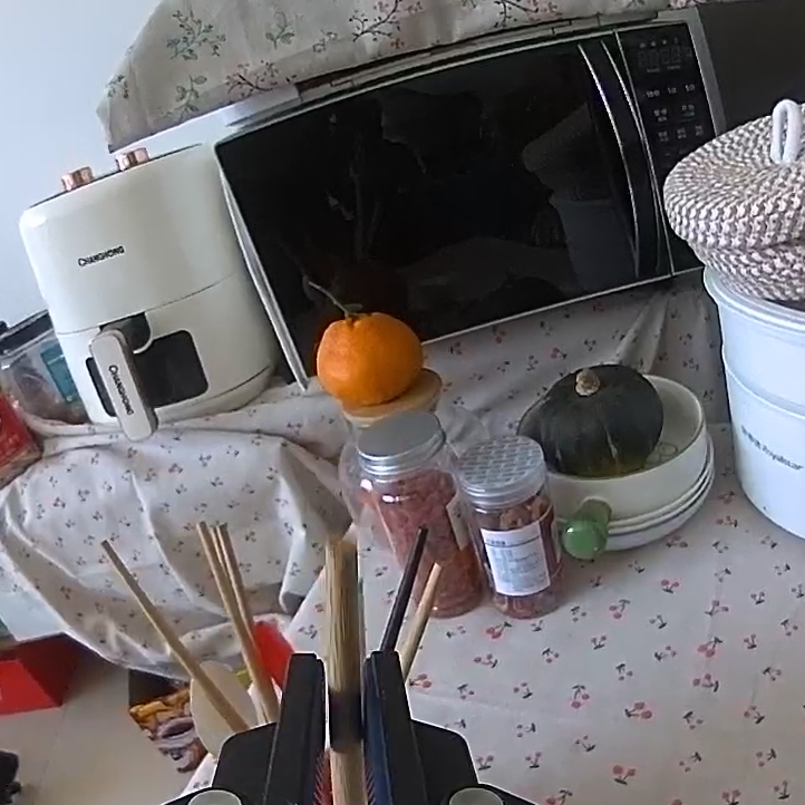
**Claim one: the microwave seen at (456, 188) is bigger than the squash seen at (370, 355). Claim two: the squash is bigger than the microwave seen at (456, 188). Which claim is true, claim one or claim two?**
Claim one.

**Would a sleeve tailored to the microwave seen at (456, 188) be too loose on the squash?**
Yes.

